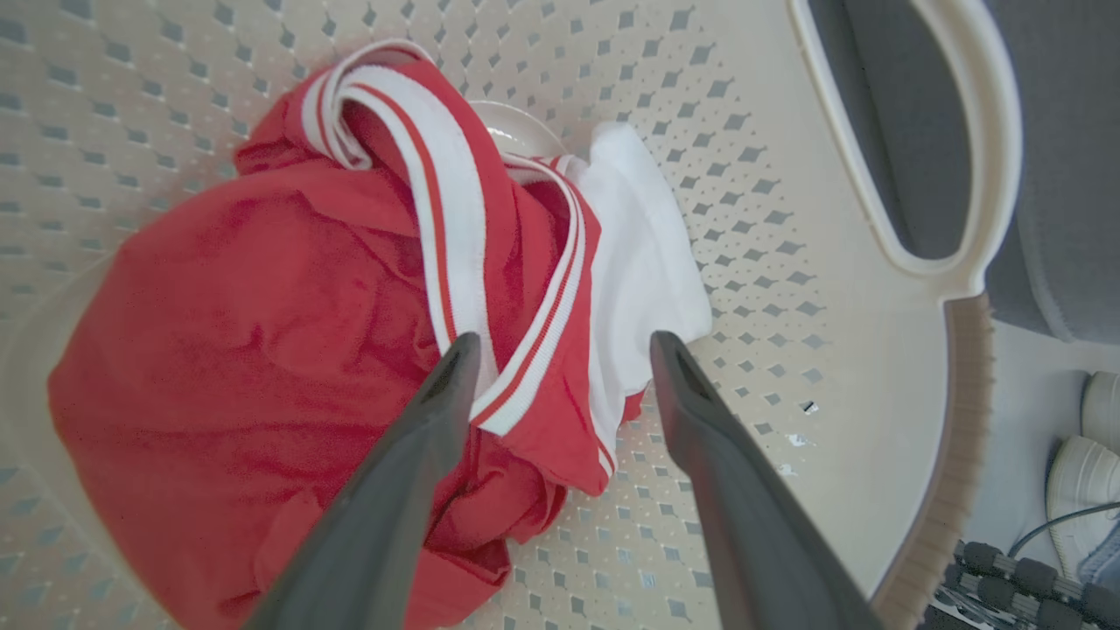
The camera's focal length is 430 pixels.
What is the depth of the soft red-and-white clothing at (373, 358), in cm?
16.4
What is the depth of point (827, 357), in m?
0.141
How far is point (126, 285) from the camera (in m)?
0.137
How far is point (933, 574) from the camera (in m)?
0.096
